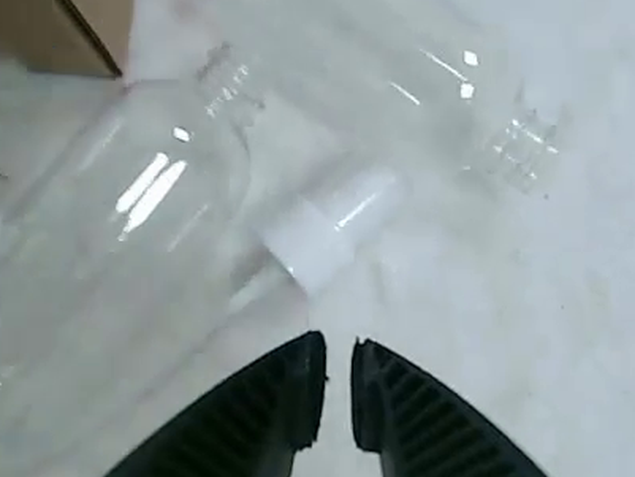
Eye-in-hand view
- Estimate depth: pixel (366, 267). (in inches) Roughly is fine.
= 8
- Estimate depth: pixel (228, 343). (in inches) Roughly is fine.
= 8
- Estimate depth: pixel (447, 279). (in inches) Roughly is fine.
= 8
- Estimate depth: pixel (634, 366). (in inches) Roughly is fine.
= 8
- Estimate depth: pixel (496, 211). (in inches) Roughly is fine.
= 8
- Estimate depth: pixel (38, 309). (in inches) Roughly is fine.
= 8
